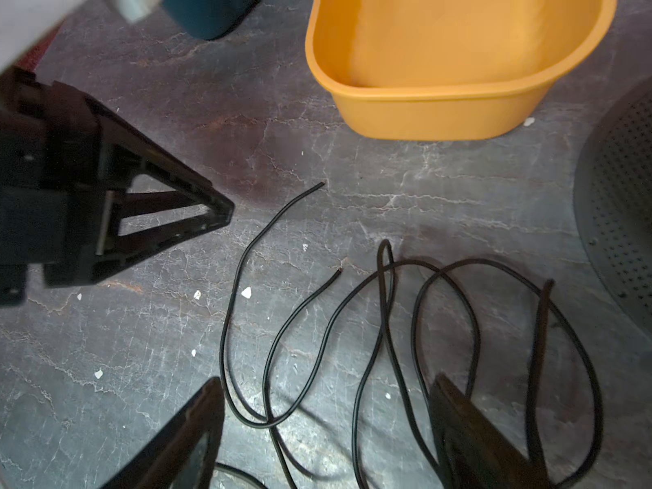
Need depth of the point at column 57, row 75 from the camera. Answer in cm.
39.1 centimeters
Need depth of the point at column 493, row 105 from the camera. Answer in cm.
15.3 centimeters
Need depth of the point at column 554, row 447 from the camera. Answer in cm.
15.3 centimeters
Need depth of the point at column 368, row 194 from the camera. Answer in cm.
21.5 centimeters
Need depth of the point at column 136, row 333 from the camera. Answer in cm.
24.7 centimeters
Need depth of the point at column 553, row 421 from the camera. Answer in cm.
15.5 centimeters
